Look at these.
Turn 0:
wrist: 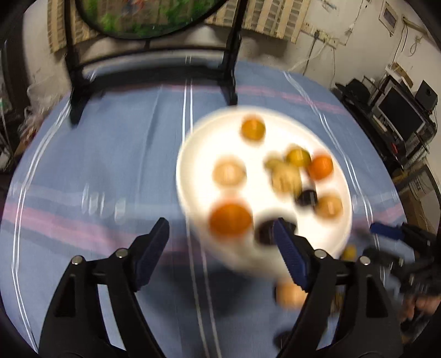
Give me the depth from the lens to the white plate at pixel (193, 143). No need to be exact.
That's 0.21 m.

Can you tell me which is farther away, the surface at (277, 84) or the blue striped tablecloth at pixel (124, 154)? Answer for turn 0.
the surface at (277, 84)

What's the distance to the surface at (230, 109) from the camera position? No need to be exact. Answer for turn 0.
0.32 m, roughly.

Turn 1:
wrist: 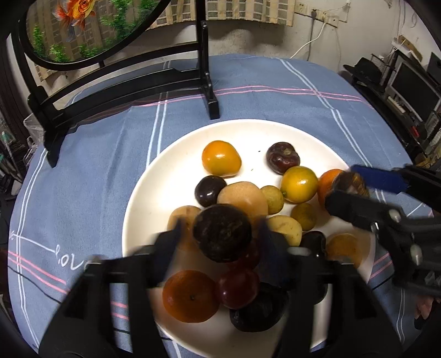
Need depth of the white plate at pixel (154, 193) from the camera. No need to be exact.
The depth is 0.16 m.

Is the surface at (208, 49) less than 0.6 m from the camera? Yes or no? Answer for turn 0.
Yes

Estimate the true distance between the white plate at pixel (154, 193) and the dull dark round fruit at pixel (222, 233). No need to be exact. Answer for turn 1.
roughly 0.09 m

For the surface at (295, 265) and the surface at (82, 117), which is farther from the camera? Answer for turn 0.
It's the surface at (82, 117).

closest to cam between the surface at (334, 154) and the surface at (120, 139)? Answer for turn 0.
The surface at (120, 139), it seems.

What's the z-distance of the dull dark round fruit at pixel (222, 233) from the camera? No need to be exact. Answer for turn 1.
Close to 0.10 m.

